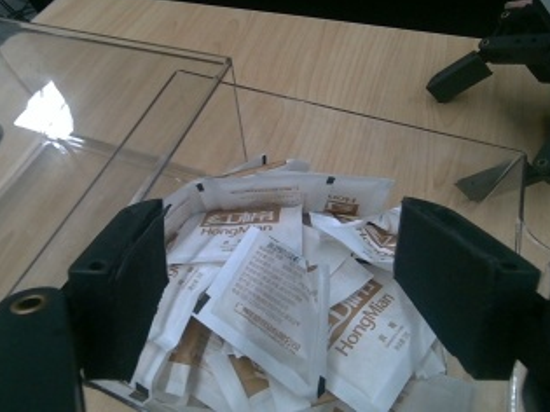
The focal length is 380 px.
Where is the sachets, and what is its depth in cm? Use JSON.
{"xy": [268, 285], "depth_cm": 15.9}
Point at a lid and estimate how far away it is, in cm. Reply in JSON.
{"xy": [2, 157], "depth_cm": 29.4}
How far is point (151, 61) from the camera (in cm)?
20.4
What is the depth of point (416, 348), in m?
0.147
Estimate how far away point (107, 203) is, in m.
0.156
